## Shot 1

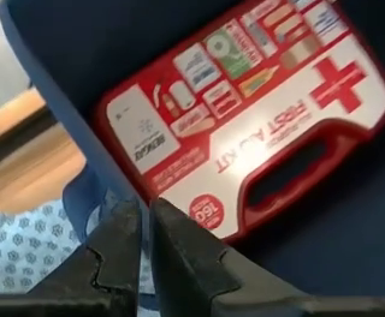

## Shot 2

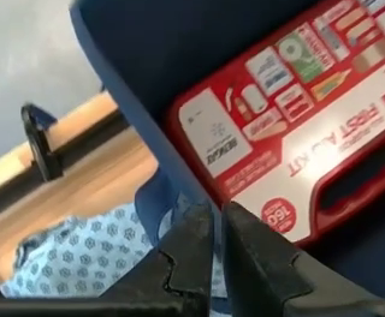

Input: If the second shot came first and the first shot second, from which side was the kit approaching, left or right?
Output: Right
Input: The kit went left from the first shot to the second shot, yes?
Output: No
